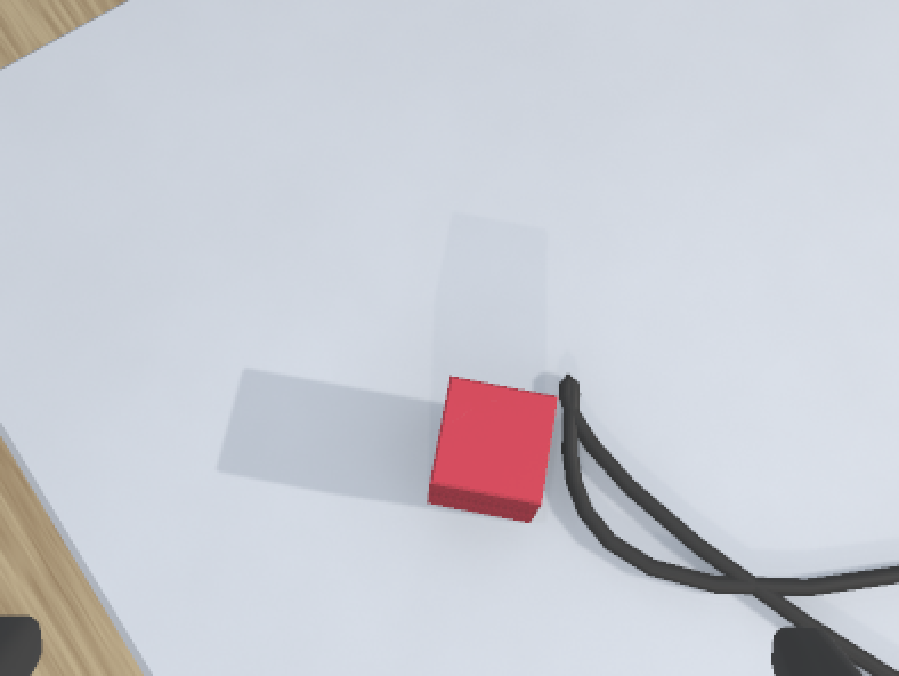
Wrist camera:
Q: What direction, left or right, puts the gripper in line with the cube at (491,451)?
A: right
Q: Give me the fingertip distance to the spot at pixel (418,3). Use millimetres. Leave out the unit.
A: 235
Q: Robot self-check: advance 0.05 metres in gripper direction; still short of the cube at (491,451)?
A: yes
